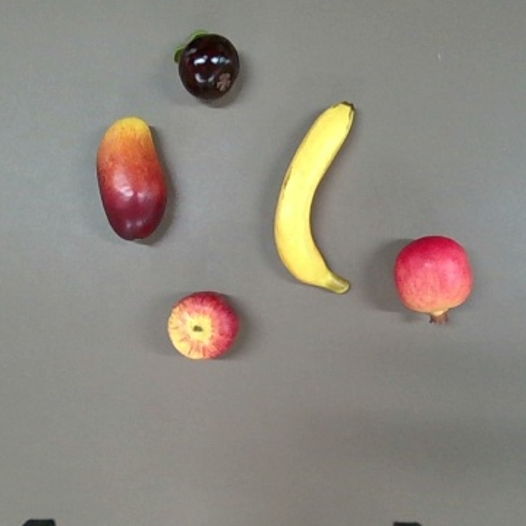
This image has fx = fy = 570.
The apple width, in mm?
approximately 72 millimeters
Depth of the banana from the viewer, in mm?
approximately 571 millimeters
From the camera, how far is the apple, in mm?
approximately 567 millimeters
